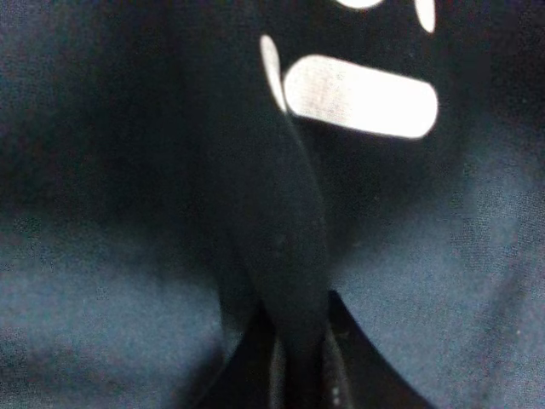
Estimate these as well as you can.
the point at column 85, row 306 distance from lens:
12.3 centimetres
the point at column 413, row 312 distance to camera:
14.5 centimetres
the point at column 19, row 350 depth (from camera):
12.2 centimetres
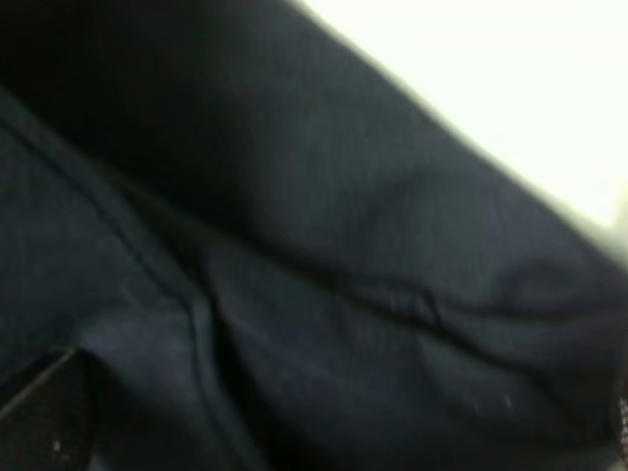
the point at column 486, row 18 distance from lens:
17.9 centimetres
the point at column 110, row 52 distance to camera:
14.8 centimetres
the point at column 518, row 72 depth (from camera):
17.9 centimetres
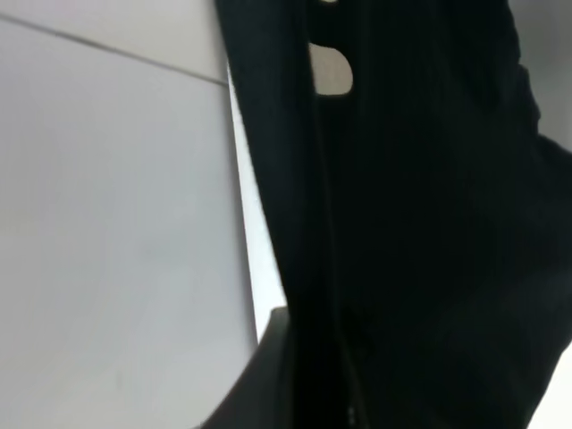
the point at column 82, row 196 distance from lens:
54.8 centimetres
the point at column 180, row 318 distance to camera:
66.5 centimetres
the point at column 133, row 374 depth (from camera):
59.6 centimetres
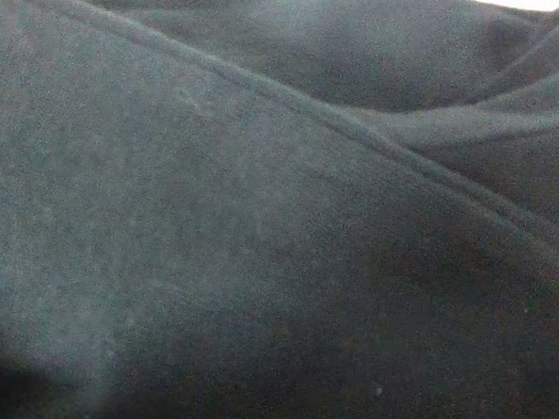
the point at column 331, row 245 distance from lens:
11.7 centimetres
the point at column 310, row 216 distance to camera:
11.7 centimetres
the point at column 16, row 293 depth (from camera):
11.3 centimetres
